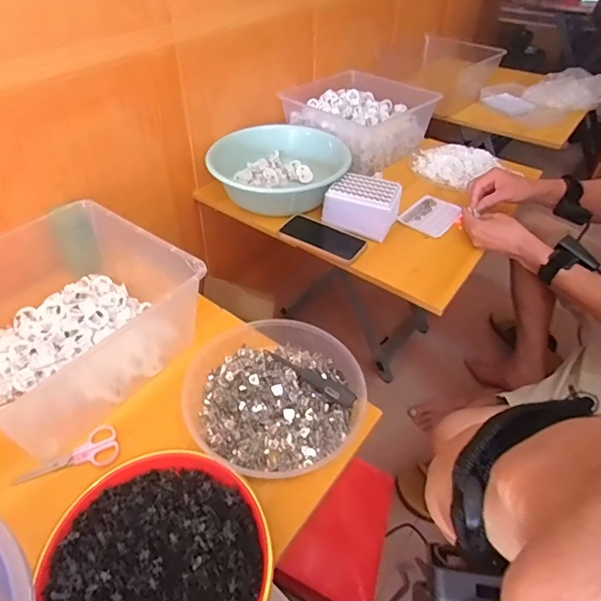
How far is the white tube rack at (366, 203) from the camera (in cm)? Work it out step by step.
Opposite edges: (325, 193), (397, 217)
Real size ≈ 14.8 cm
Size in pixels = √((397 - 325)² + (217 - 193)²) = 76 px
Focal length ≈ 450 px
Depth = focal length · real size / size in pixels = 450 · 14.8 / 76 = 87.6 cm
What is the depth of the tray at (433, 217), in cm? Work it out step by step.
Opposite edges: (397, 221), (461, 207)
Real size ≈ 13.3 cm
Size in pixels = √((461 - 397)² + (221 - 207)²) = 66 px
Depth = focal length · real size / size in pixels = 450 · 13.3 / 66 = 90.7 cm
